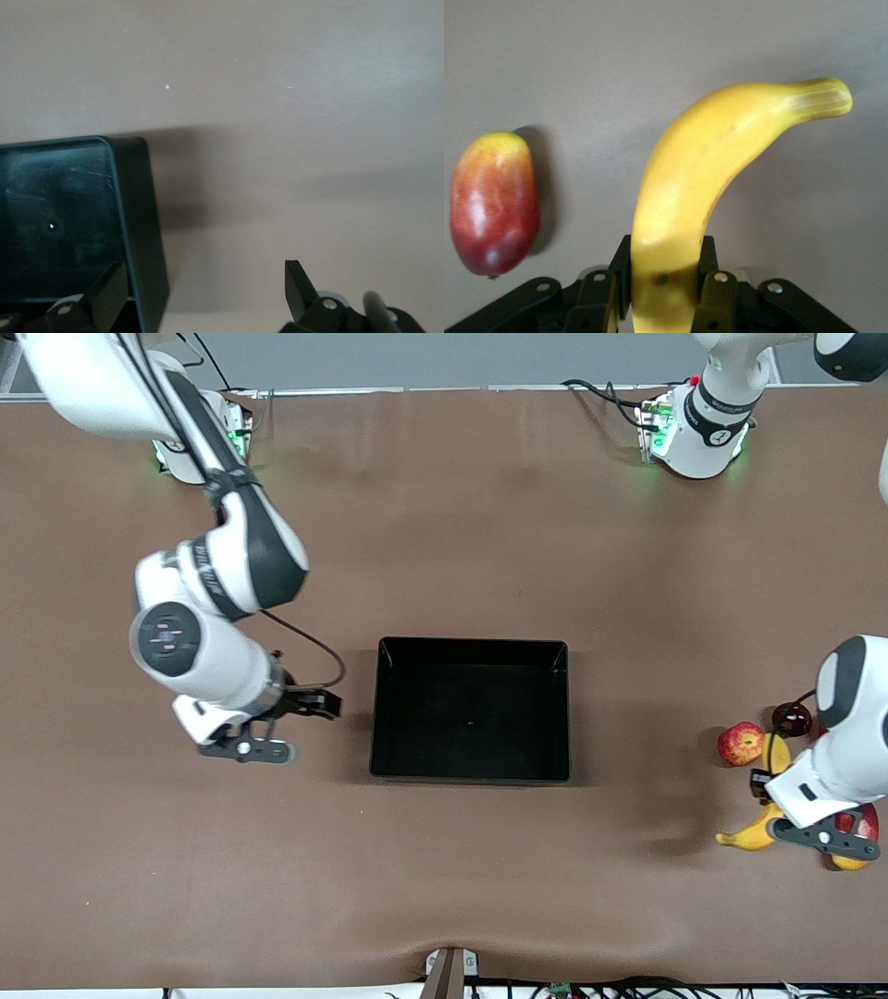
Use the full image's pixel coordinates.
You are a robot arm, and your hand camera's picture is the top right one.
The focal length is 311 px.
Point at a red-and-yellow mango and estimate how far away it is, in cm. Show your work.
Pixel: (494, 203)
Edges: (486, 134), (500, 274)
Size in the image = sqrt((500 - 486)**2 + (274 - 134)**2) = 141 px
Real size ~ 11.3 cm
Depth = focal length * real size / size in the image = 311 * 11.3 / 141 = 24.9 cm
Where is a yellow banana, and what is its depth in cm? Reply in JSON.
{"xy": [700, 167], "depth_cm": 12.2}
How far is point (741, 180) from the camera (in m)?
0.257
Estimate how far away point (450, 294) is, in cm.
30.4
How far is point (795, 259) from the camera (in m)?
0.259
